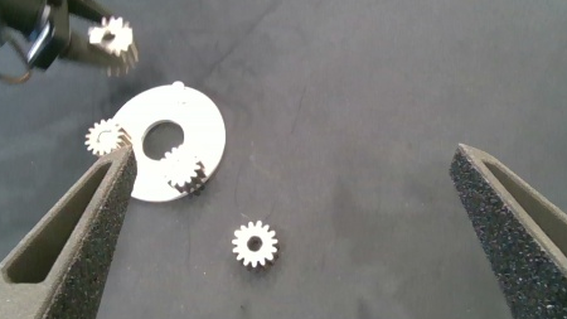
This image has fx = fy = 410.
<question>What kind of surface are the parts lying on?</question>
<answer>They are lying on a plain, dark grey surface.</answer>
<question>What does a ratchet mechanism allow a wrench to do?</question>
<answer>Turn a fastener in one direction without being repositioned.</answer>
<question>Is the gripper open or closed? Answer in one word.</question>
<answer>Open</answer>
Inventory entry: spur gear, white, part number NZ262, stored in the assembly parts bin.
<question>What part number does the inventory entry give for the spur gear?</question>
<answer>The part number given is NZ262.</answer>
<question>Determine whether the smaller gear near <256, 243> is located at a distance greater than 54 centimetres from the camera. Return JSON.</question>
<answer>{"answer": false}</answer>
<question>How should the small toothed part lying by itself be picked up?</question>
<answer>Grip it gently by opposite sides.</answer>
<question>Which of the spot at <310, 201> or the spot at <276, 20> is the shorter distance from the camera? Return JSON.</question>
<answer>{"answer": "spot at <310, 201>"}</answer>
